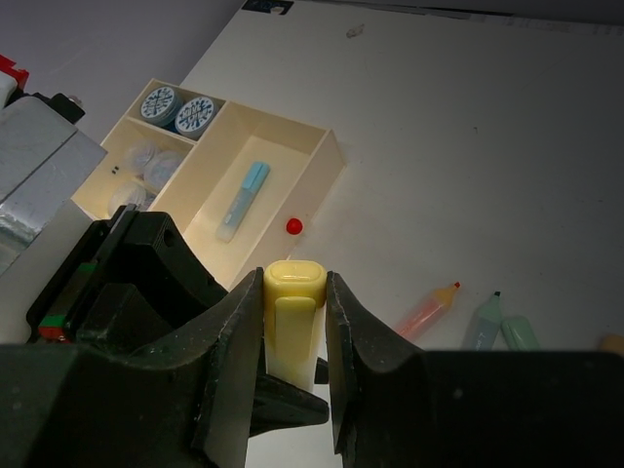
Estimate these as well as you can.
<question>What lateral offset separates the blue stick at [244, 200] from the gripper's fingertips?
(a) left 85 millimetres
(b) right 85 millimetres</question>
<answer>a</answer>
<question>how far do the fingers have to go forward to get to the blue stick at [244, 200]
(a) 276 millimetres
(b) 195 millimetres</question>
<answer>a</answer>
